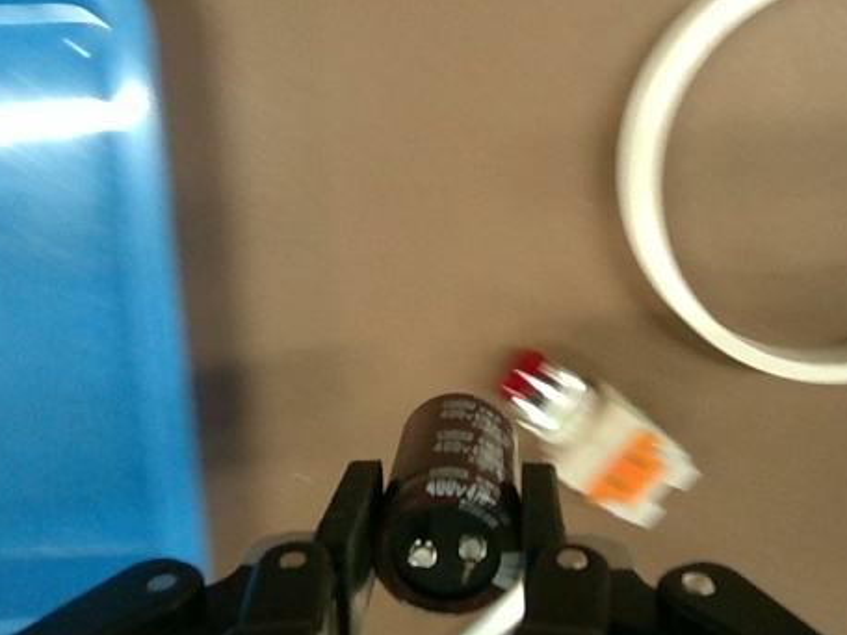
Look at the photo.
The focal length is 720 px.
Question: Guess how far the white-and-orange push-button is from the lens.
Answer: 27.2 centimeters.

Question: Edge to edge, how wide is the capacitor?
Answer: 2.6 centimeters.

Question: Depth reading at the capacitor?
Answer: 13.5 centimeters.

